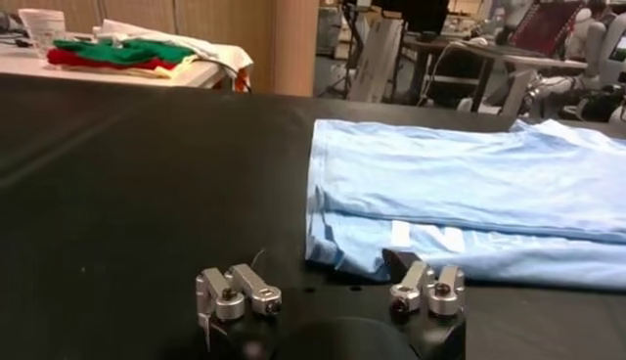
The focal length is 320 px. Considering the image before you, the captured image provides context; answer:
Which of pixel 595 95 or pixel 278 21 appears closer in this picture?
pixel 595 95

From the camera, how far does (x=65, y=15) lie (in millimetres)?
1669

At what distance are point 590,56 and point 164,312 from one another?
2.370 metres

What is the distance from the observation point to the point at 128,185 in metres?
0.302

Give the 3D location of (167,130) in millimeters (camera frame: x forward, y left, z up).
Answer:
(416, 189, 66)

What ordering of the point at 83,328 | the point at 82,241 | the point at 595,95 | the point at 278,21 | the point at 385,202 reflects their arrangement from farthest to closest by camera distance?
the point at 278,21, the point at 595,95, the point at 385,202, the point at 82,241, the point at 83,328

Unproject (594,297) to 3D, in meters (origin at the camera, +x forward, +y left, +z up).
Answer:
(0.226, -0.199, -0.083)

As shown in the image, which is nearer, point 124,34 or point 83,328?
point 83,328

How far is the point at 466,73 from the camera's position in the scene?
373.6cm

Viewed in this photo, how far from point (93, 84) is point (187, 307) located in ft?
1.776

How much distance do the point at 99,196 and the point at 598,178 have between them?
1.788 ft

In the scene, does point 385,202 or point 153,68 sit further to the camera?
point 153,68

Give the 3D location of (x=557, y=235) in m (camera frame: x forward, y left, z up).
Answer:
(0.278, -0.213, -0.047)

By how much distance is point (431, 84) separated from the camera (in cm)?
390.1

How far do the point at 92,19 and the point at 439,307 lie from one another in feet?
7.269

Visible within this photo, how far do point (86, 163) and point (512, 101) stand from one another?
6.190 feet

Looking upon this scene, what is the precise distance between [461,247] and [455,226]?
2.7 centimetres

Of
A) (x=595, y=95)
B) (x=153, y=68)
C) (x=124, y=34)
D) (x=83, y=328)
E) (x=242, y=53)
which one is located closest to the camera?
(x=83, y=328)

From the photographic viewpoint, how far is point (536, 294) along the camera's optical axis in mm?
224

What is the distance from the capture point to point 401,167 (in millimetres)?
368

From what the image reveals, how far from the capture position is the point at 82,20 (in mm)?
1704

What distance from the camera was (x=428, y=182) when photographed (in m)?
0.345

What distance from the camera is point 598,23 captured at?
1708 millimetres
